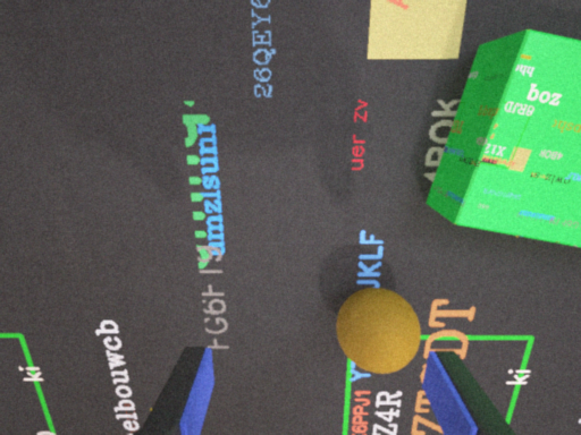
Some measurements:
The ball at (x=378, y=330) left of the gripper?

no

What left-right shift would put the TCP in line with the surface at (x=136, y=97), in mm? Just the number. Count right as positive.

-79

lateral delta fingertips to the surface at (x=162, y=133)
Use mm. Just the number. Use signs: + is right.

-69

